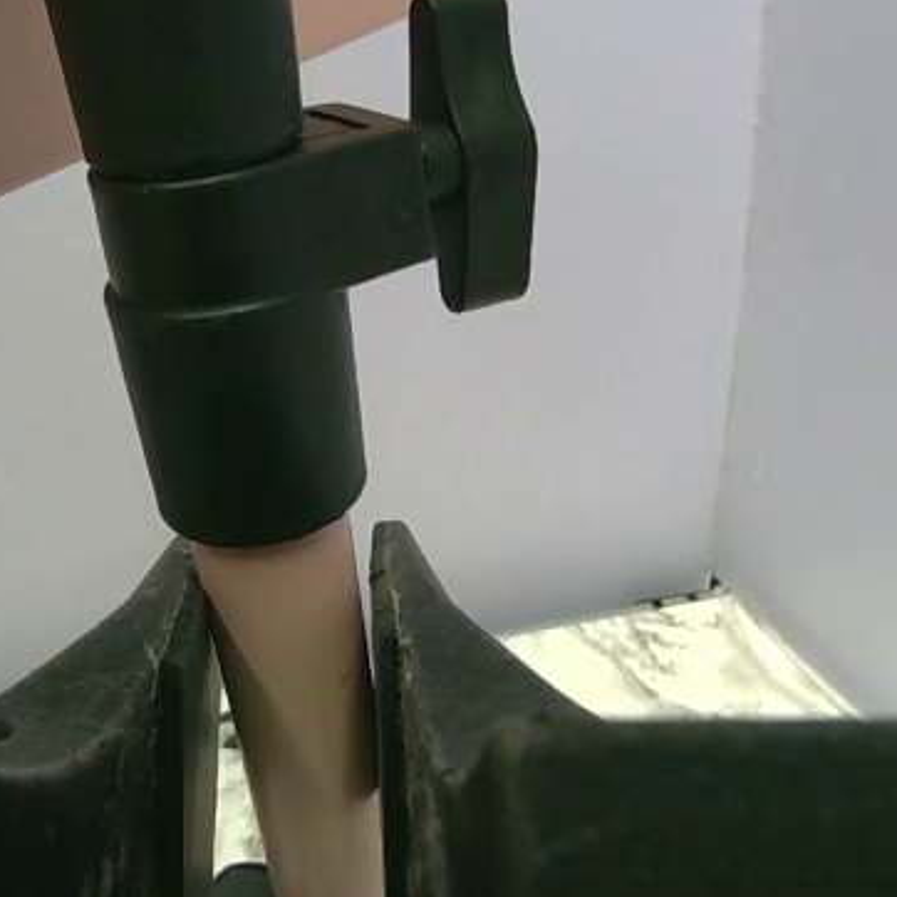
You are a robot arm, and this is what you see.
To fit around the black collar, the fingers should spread 0.024 m.
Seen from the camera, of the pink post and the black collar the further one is the pink post.
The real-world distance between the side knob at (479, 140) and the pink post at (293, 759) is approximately 0.078 m.
